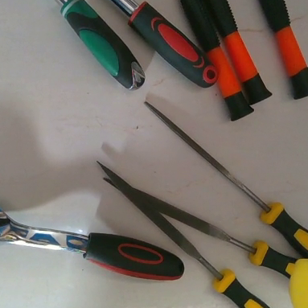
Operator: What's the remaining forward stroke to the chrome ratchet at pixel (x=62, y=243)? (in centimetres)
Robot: 8.4 cm
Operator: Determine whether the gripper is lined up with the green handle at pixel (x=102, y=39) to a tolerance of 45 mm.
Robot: no
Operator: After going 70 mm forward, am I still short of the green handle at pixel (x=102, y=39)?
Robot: yes
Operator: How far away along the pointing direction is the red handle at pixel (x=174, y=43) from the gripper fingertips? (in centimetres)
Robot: 13.7 cm
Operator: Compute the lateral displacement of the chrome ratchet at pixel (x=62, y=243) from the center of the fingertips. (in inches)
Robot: left 1.6 in
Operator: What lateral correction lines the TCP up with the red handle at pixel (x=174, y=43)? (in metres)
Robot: right 0.027 m
